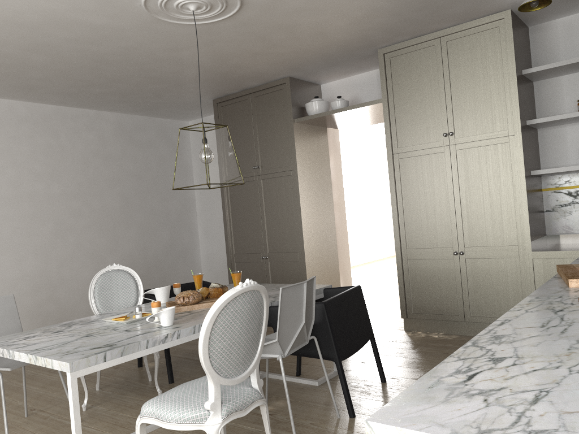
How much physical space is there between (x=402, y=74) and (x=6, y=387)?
3.83 meters

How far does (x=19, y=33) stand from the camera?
10.6 feet

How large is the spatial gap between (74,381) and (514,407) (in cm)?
161

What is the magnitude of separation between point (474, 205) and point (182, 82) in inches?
110

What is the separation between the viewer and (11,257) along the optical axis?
15.3ft

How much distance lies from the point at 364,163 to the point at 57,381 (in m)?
7.48

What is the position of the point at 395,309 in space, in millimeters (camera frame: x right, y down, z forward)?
(1080, 947, 5107)

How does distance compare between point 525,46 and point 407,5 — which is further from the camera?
point 525,46

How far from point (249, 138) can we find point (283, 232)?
3.43 ft

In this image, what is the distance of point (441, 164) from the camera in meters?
3.94

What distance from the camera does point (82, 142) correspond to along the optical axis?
5.28 m

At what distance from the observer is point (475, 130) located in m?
3.77

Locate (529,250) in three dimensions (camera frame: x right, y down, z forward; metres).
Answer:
(1.70, 0.24, 3.56)

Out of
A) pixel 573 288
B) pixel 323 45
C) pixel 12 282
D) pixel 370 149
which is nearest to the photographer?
pixel 573 288

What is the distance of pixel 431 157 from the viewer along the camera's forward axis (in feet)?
13.1

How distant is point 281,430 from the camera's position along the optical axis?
247 cm

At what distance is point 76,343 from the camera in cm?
218

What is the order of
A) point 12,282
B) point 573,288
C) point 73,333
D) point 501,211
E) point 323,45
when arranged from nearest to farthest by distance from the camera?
point 573,288 < point 73,333 < point 501,211 < point 323,45 < point 12,282

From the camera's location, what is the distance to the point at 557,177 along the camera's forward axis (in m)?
3.89

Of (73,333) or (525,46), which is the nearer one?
(73,333)

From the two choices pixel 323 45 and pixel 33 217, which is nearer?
pixel 323 45

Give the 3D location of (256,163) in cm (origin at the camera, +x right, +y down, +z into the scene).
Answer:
(-33, -54, 511)

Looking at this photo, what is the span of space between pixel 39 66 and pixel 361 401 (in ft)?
11.1
